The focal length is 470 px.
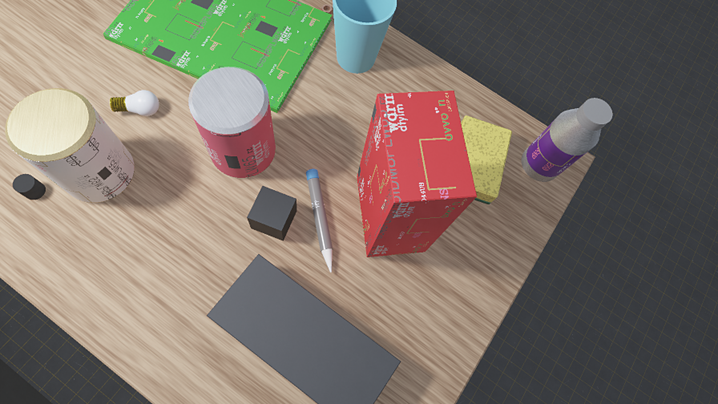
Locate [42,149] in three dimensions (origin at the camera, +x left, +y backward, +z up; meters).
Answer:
(0.271, -0.399, 0.045)

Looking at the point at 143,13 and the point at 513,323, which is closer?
the point at 143,13

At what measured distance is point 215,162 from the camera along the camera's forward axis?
0.502 m

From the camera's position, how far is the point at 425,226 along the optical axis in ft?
1.378

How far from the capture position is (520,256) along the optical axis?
52.8 cm

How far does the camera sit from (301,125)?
0.558 m

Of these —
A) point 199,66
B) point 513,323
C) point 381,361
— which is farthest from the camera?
point 513,323

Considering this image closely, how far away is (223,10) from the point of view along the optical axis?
0.594 meters

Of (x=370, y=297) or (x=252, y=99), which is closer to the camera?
(x=252, y=99)

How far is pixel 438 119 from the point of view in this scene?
0.379 meters

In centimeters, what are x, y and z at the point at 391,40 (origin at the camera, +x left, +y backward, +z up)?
(-4.3, -61.6, 21.4)

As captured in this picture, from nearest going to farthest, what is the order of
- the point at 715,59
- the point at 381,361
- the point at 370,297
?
the point at 381,361 → the point at 370,297 → the point at 715,59

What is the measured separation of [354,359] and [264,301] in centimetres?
10.1

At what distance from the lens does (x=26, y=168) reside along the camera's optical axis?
0.504 meters

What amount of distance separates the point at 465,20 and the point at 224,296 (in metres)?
1.500

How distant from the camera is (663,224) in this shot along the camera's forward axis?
4.728 feet

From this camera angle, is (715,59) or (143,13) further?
(715,59)

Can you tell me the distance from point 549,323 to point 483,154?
0.934 metres

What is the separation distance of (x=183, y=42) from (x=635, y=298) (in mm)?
1364

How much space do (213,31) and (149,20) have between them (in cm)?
7.9

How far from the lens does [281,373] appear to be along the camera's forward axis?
1.382ft

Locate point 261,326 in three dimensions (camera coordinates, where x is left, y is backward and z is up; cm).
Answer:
(9.1, -43.4, -11.6)

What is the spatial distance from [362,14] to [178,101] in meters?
0.245
